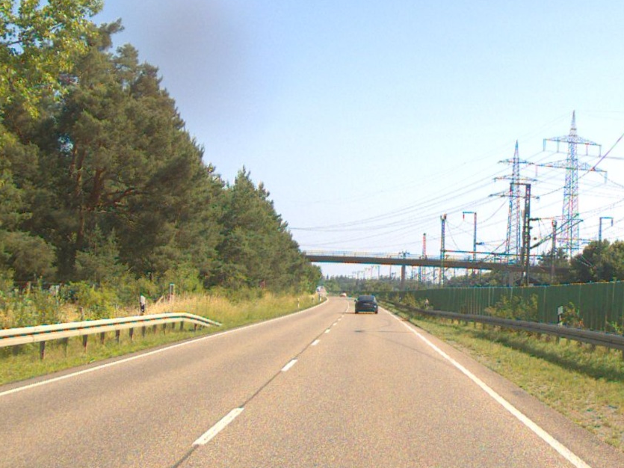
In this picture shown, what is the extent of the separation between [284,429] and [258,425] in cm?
55

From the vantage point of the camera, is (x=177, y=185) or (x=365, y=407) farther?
(x=177, y=185)

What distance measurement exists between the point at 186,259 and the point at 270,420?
63976 millimetres

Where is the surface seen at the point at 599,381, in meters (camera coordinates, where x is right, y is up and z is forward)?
(5.46, -2.67, 22.52)

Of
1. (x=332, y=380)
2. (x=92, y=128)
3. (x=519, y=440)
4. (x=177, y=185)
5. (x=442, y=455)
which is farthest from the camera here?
(x=177, y=185)

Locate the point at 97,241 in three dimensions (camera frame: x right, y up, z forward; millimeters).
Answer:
(-12231, -400, 70199)

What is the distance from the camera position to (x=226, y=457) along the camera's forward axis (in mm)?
11374

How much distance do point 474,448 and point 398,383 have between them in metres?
8.64

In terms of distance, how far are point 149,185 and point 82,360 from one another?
47.7 metres

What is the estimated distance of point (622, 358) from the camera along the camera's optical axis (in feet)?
91.3

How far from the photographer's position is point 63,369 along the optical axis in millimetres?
24042

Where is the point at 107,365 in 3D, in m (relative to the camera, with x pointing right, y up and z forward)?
(-4.26, -2.63, 25.60)

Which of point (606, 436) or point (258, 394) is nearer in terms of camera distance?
point (606, 436)

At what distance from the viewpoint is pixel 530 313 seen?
4191 centimetres

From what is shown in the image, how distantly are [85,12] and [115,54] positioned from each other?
146 ft

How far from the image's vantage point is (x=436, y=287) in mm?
68065

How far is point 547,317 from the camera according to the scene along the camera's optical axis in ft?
132

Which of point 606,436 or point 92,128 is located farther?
point 92,128

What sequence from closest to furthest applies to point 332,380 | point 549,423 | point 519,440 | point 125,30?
point 519,440 < point 549,423 < point 332,380 < point 125,30

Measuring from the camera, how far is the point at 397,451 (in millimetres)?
11825

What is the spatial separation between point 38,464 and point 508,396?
9249 millimetres

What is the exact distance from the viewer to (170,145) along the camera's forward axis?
71.1m

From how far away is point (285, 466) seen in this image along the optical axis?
10816 mm
